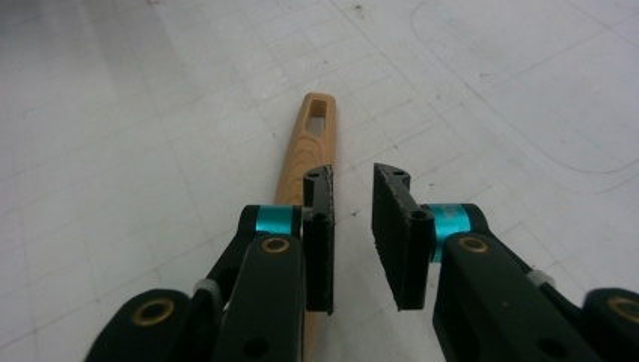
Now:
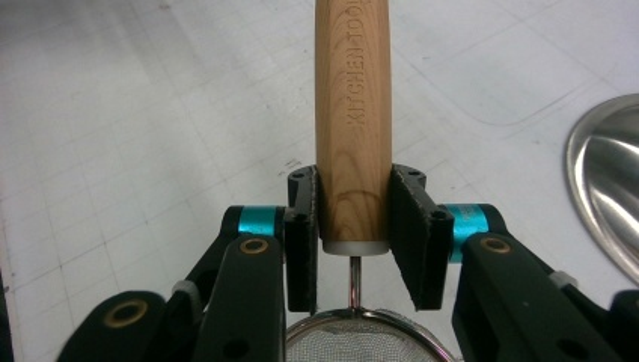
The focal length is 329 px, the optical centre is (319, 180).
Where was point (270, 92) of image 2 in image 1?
[278, 116]
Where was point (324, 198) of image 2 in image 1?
moved
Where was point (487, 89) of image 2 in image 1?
[571, 121]
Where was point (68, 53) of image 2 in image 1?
[27, 57]
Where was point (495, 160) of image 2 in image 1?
[592, 226]
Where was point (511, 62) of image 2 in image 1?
[602, 83]
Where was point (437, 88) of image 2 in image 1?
[502, 116]
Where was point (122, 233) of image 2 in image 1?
[63, 315]
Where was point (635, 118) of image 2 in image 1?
out of view
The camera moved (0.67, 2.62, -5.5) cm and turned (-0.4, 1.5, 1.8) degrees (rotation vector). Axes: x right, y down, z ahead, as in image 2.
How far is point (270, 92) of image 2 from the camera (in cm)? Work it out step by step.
In image 1: (278, 116)
Lens distortion: small
Without the rotation = (278, 116) rotated by (0.4, -1.5, -1.8) degrees = (267, 115)
Parallax in y = 115 − 92 = 23 px
Pixels from centre = 115 − 180 = -65 px
Depth = (focal length × move down − pixels from centre × move ahead) ÷ parallax = (329 × 2.62 − (-65) × (-5.5)) ÷ 23 = (861.98 − 357.5) ÷ 23 = 504.48 ÷ 23 = 21.9 cm
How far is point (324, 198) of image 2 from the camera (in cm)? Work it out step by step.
In image 1: it moved, so can't triangulate
Depth ≈ 9.1 cm
